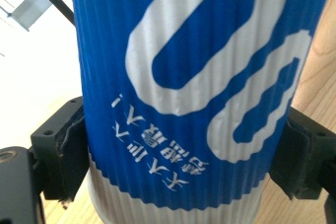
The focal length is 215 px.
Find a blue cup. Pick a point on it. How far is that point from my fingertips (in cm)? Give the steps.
Where the fingertips would meet: pixel (170, 102), depth ≈ 10.8 cm
Blue cup: pixel (188, 101), depth ≈ 5.5 cm
Ahead = object depth - fingertip depth = 5.5 - 10.8 = -5.3 cm
Right of the fingertips ≈ 0.2 cm
Down from the fingertips ≈ 0.2 cm
Distance = sqrt(ahead^2 + right^2 + down^2) = sqrt((-5.3)^2 + 0.2^2 + 0.2^2) = 5.3 cm
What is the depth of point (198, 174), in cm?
6.4
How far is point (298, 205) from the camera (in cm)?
12.1
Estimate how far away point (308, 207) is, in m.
0.118
